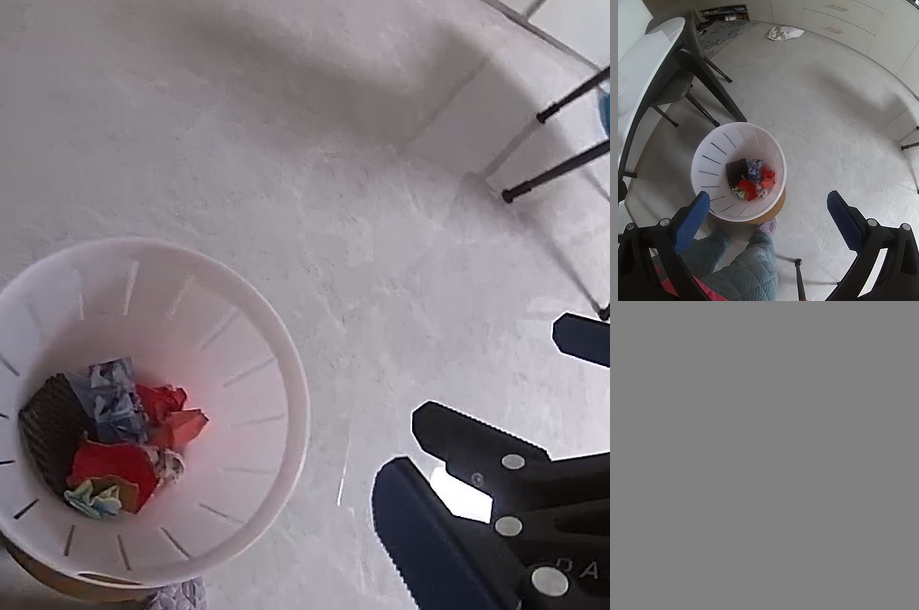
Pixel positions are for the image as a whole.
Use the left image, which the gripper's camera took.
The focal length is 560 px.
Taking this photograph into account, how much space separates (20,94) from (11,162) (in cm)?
16.6

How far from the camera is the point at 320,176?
3.741ft

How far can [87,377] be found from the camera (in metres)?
0.56

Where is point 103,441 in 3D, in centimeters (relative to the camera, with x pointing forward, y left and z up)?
(52.7, 20.0, -14.0)

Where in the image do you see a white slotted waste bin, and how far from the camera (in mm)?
(13, 360), 425 mm

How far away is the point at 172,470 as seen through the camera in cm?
55.5

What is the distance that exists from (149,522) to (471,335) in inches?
34.77

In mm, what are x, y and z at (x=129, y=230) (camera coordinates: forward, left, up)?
(943, 306, 135)

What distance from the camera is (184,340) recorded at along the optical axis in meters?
0.52

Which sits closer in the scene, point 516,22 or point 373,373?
point 373,373

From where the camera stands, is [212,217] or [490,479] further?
[212,217]

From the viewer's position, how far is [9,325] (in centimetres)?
38.0

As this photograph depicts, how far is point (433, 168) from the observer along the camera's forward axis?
1284mm

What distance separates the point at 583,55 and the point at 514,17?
1.094ft

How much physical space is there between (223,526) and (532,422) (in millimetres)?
1003

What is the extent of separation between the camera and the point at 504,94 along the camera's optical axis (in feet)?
5.00

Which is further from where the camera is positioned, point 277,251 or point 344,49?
point 344,49

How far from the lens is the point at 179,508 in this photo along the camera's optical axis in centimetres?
48.1
